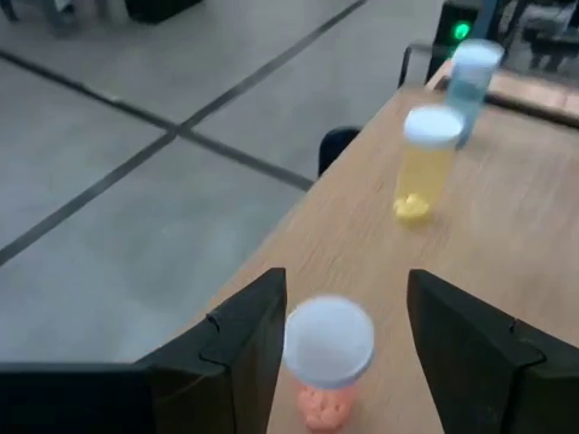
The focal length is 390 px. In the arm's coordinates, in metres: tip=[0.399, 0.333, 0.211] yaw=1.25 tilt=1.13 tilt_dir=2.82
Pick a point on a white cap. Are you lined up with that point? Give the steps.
White cap: at (328, 332)
Going straight down, the gripper lands at: (353, 305)
Offset right in the picture ~ -0.007 m
Offset up in the picture ~ -0.008 m
Picture right, in the arm's axes = (cos(yaw), sin(yaw)) = (cos(1.25), sin(1.25)) = (0.315, 0.949)
Picture up, in the arm's axes = (-sin(yaw), cos(yaw)) = (-0.949, 0.315)
Move = offset right * picture right + offset up * picture up = -0.007 * (0.315, 0.949) + (-0.008) * (-0.949, 0.315) = (0.005, -0.009) m
Target = tip + move = (0.399, 0.333) + (0.005, -0.009) = (0.404, 0.324) m
Distance to move = sqrt(0.005**2 + (-0.009)**2) = 0.010 m
Lined up (within 0.02 m)? 0.010 < 0.02, so yes
